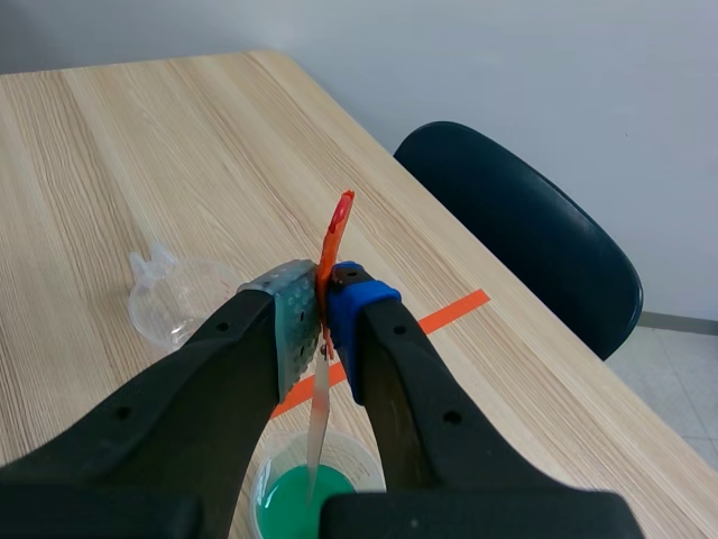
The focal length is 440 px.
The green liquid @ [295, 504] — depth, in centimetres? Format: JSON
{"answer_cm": 34.2}
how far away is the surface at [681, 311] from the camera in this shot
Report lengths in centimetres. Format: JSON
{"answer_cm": 147.7}
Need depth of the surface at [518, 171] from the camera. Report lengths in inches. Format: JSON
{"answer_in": 24.7}
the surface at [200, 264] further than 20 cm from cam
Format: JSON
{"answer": true}
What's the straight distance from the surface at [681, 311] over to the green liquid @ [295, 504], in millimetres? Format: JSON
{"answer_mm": 1602}
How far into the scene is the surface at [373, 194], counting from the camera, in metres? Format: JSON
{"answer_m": 0.637}
